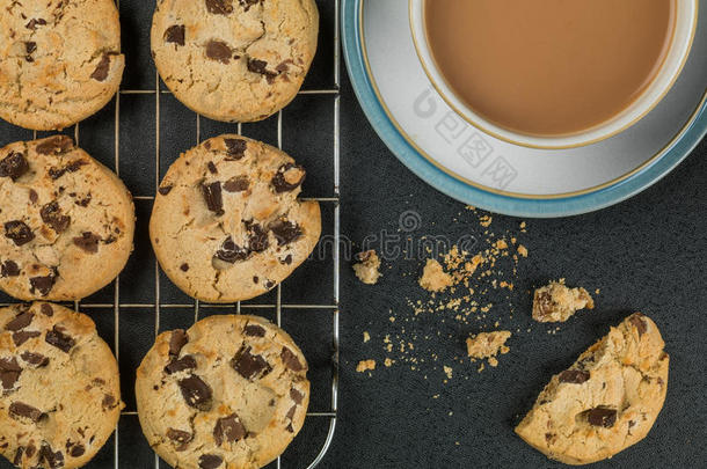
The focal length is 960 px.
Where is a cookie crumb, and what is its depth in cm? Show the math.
Location: (559, 302)
Endpoints: (533, 306), (591, 298)
Size in the image = √((591 − 533)² + (306 − 298)²) = 59 px
True size ≈ 2.4 cm
Distance from the camera = focal length × true size / size in the image = 960 × 2.4 / 59 = 39.1 cm
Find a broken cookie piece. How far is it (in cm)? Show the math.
Location: (602, 396)
Endpoints: (544, 453), (662, 338)
Size in the image = √((662 − 544)² + (453 − 338)²) = 165 px
True size ≈ 6.6 cm
Distance from the camera = focal length × true size / size in the image = 960 × 6.6 / 165 = 38.4 cm
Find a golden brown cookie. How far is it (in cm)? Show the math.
Location: (232, 219)
Endpoints: (169, 277), (293, 162)
Size in the image = √((293 − 169)² + (277 − 162)²) = 169 px
True size ≈ 6.4 cm
Distance from the camera = focal length × true size / size in the image = 960 × 6.4 / 169 = 36.4 cm
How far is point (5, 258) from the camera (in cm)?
36.5
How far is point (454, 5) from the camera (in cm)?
32.7
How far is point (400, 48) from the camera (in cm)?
34.4
